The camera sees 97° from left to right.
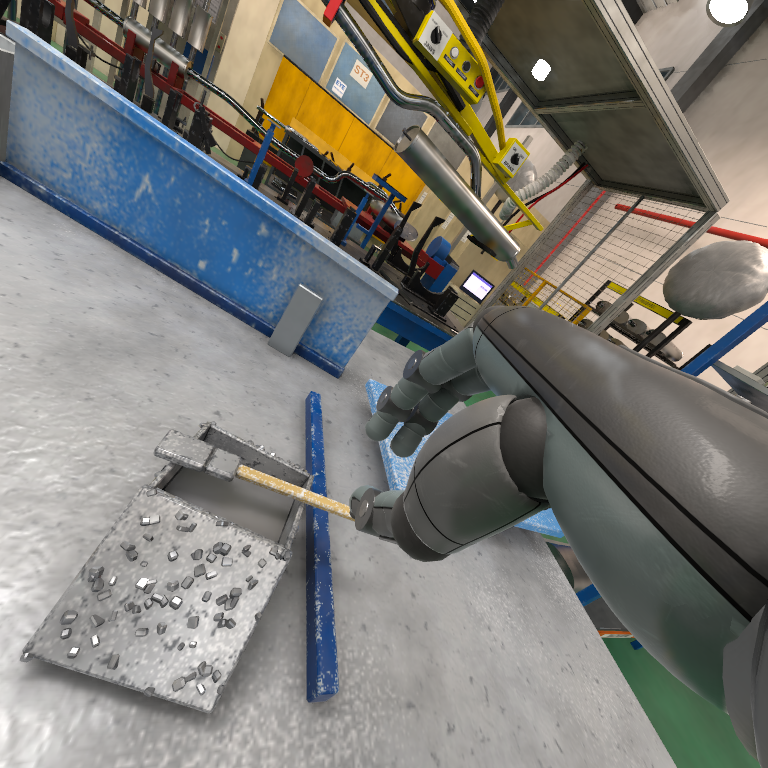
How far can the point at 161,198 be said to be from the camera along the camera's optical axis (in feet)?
1.900

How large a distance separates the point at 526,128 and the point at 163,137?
46.316 ft

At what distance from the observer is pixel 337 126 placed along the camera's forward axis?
20.037ft

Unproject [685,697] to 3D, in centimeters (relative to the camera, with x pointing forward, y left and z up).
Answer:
(190.2, -170.9, -177.7)

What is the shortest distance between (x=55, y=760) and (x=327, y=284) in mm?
602

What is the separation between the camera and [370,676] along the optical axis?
12.68 inches

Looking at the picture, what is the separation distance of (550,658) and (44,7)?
2.454 m

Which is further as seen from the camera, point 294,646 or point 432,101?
point 432,101

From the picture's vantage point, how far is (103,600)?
22.4cm

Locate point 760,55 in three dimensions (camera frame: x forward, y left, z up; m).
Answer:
(5.774, -6.479, 5.653)

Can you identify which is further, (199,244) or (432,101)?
(432,101)

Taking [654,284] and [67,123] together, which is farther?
[654,284]

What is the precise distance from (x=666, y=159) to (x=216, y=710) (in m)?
3.907

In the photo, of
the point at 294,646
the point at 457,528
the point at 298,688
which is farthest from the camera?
the point at 294,646

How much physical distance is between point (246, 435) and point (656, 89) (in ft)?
10.128

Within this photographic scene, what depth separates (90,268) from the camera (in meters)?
0.525

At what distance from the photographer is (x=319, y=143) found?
5.861 meters

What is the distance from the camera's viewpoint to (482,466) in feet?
0.283

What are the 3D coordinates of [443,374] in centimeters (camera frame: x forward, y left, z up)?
(16.9, -3.0, 0.5)

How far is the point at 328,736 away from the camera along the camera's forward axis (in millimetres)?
272

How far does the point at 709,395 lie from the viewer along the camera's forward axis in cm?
6.5

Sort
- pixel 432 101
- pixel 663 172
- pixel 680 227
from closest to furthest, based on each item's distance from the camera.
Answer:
pixel 432 101 < pixel 663 172 < pixel 680 227

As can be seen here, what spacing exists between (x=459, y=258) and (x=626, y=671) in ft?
13.800
